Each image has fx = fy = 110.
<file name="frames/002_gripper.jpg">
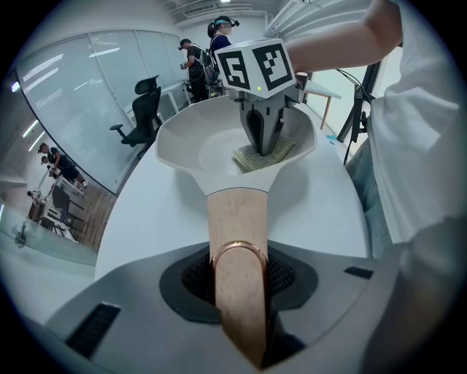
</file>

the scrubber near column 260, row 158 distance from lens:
23 cm.
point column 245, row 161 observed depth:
23 cm.
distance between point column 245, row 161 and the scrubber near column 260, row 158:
3 cm.
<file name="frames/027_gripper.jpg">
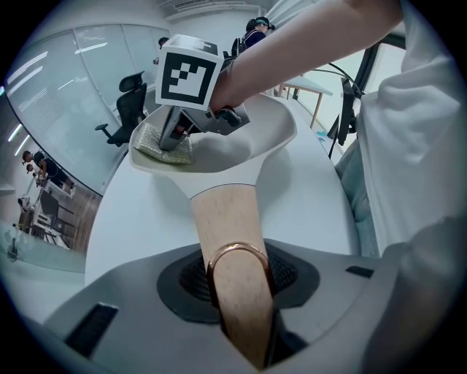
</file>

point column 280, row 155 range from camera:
24 cm.
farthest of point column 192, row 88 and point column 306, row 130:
Point column 306, row 130.
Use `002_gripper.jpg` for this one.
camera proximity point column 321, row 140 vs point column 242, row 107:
Point column 242, row 107.
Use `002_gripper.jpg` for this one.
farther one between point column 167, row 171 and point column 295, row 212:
Point column 167, row 171.
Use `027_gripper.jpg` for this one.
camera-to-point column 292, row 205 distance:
18 cm.
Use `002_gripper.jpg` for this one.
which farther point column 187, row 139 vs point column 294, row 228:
Point column 187, row 139.
